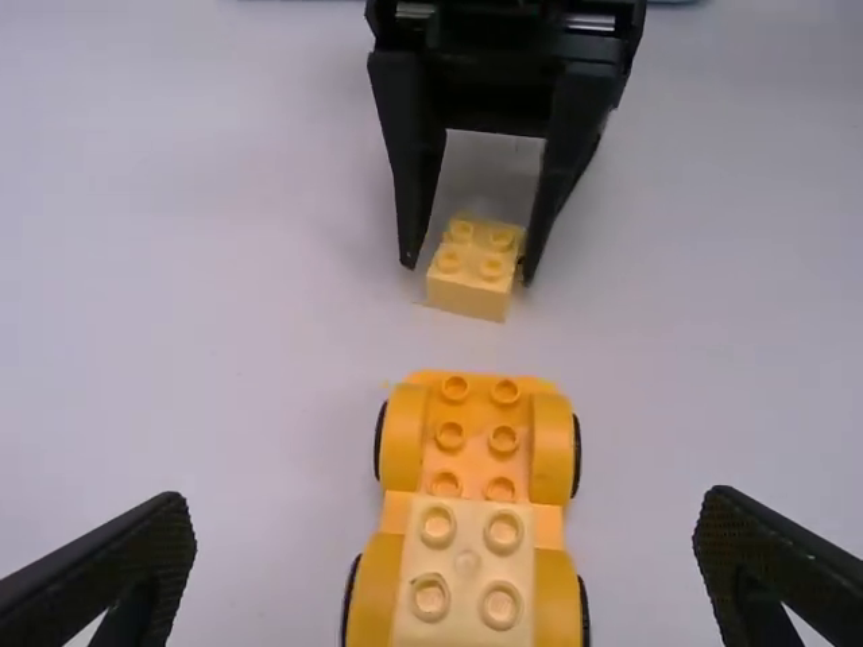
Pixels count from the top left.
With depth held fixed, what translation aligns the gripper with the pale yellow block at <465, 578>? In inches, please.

right by 0.2 inches, down by 1.3 inches

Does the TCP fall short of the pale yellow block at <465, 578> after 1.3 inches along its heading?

no

